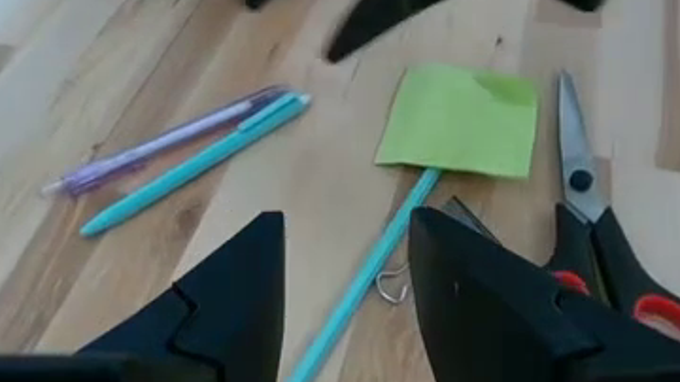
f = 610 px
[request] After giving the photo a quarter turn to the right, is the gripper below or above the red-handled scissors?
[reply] above
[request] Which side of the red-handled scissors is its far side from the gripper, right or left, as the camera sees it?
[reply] right
